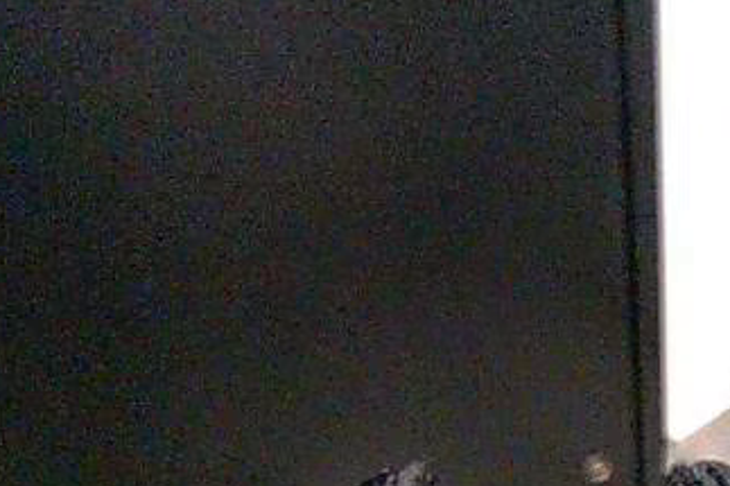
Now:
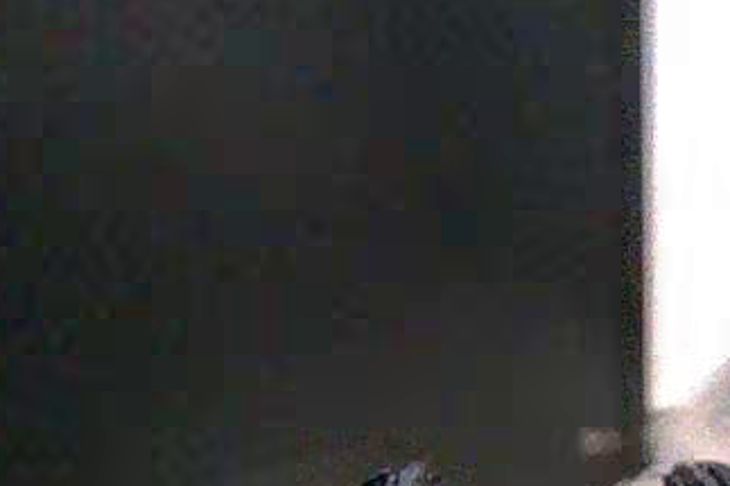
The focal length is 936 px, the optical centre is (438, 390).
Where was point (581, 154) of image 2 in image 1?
[569, 172]
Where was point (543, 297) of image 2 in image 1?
[531, 318]
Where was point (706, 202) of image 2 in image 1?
[718, 222]
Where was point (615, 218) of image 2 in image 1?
[611, 238]
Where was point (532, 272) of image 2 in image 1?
[518, 293]
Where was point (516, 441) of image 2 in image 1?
[507, 465]
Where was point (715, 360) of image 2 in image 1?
out of view
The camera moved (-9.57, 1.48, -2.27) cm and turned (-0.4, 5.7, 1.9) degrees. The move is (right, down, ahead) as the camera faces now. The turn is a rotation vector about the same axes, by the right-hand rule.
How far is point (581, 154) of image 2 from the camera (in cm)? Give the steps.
Same point in image 1: (569, 172)
Lens distortion: small
Corrected for the turn = (569, 172) rotated by (0.4, -5.7, -1.9) degrees = (468, 164)
Disparity in x = 468 - 581 = -113 px
Pixels from centre = 468 - 438 = 30 px
Depth = (focal length * move right - pixels from centre * move ahead) / disparity = (936 * (-9.57) - 30 * (-2.27)) / (-113) = (-8957.52 - (-68.1)) / (-113) = -8889.42 / (-113) = 78.7 cm
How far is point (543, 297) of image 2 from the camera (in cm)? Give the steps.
Same point in image 1: (531, 318)
Lens distortion: small
Corrected for the turn = (531, 318) rotated by (0.4, -5.7, -1.9) degrees = (435, 310)
Disparity in x = 435 - 543 = -108 px
Pixels from centre = 435 - 438 = -3 px
Depth = (focal length * move right - pixels from centre * move ahead) / disparity = (936 * (-9.57) - (-3) * (-2.27)) / (-108) = (-8957.52 - 6.81) / (-108) = -8964.33 / (-108) = 83.0 cm
